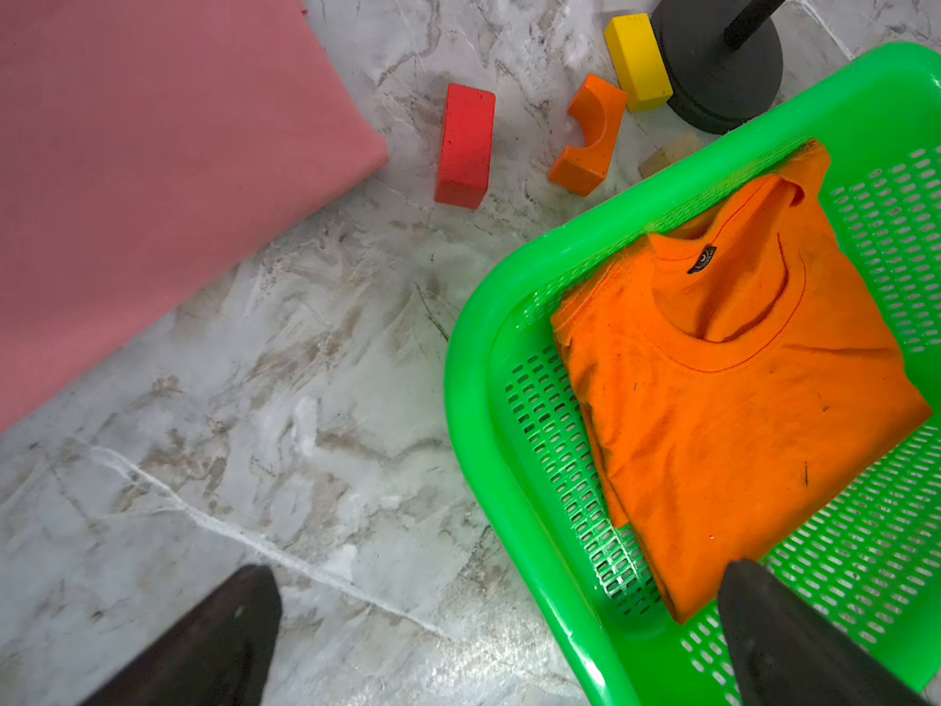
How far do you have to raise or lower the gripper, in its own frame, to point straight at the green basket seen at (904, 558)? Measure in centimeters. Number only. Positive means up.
-13.3

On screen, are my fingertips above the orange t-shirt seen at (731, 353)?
no

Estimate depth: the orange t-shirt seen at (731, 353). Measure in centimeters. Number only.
28.1

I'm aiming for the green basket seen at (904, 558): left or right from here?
right

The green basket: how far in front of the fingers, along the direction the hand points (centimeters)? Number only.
10.6

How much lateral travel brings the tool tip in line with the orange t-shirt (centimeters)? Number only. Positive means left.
-14.2

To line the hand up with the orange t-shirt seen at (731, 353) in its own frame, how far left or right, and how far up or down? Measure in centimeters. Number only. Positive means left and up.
[-14.2, -5.2]

